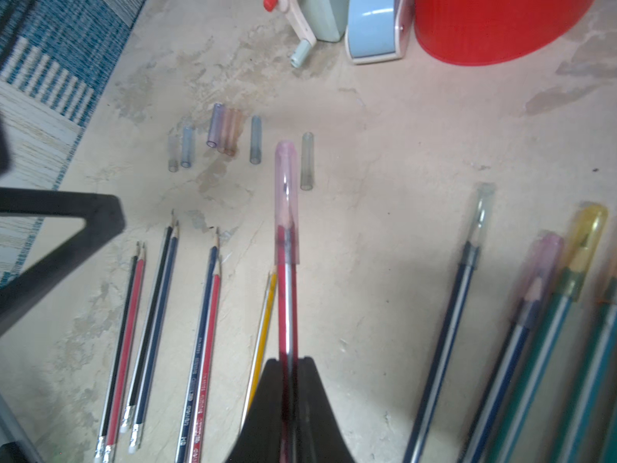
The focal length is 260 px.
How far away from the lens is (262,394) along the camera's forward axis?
0.247 ft

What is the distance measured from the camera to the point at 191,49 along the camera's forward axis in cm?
34.3

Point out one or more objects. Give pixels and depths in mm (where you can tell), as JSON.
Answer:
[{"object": "red-striped pencil", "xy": [287, 305], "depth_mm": 97}, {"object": "translucent pink cap", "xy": [287, 188]}]

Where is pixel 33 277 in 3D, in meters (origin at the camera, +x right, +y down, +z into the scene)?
(-0.102, 0.016, 0.089)

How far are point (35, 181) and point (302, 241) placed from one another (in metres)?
0.485

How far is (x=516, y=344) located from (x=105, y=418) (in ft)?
1.008

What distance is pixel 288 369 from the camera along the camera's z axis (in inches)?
3.48

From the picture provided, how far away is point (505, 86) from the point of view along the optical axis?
0.593 feet

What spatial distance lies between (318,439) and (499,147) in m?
0.185

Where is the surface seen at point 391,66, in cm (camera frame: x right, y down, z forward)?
(6.7, -12.5, 21.7)

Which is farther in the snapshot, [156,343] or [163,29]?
[163,29]

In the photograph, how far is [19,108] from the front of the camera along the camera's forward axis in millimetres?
362

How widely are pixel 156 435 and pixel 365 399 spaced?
17.0 centimetres

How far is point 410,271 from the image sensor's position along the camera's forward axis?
168 millimetres

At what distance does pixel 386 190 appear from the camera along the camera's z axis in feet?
0.618

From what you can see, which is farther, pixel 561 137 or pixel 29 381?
pixel 29 381

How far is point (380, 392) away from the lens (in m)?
0.156

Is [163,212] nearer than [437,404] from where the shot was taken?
No
